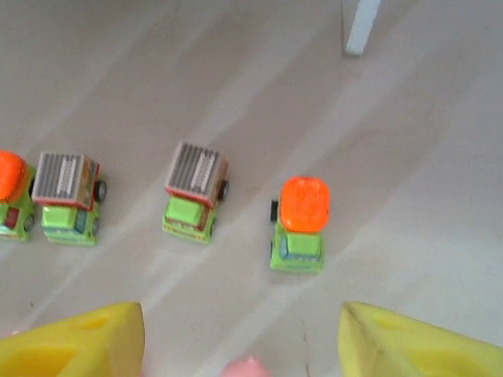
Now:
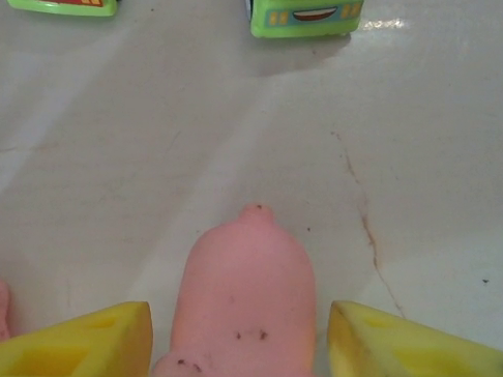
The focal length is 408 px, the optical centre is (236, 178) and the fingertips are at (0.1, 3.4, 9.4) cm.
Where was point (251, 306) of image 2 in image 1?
out of view
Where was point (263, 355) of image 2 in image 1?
out of view
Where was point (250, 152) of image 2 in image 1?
[258, 322]
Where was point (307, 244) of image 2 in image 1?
out of view
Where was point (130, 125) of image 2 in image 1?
[207, 296]
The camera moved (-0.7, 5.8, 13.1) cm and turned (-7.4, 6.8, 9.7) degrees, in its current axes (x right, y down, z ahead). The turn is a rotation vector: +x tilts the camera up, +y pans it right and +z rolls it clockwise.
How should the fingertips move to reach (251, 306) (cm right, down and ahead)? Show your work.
Same point in image 1: out of view, so can't triangulate
Estimated depth ≈ 7.9 cm
Right of the camera = (x − centre x) × depth / focal length = (251 − 236) × 7.9 / 408 = 0.3 cm
Down from the camera = (y − centre y) × depth / focal length = (306 − 178) × 7.9 / 408 = 2.5 cm
From the fingertips = (right, down, depth) − fingertips = (0.3, 2.5, 7.9) − (0.1, 3.4, 9.4) = (0.2, -0.9, -1.5) cm
Would the fingertips close on that exact spot? maybe
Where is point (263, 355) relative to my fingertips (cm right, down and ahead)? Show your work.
Same point in image 1: out of view, so can't triangulate
Estimated depth ≈ 7.7 cm
Right of the camera = (x − centre x) × depth / focal length = (263 − 236) × 7.7 / 408 = 0.5 cm
Down from the camera = (y − centre y) × depth / focal length = (355 − 178) × 7.7 / 408 = 3.3 cm
From the fingertips = (right, down, depth) − fingertips = (0.5, 3.3, 7.7) − (0.1, 3.4, 9.4) = (0.4, -0.1, -1.7) cm
Would the fingertips close on that exact spot? yes
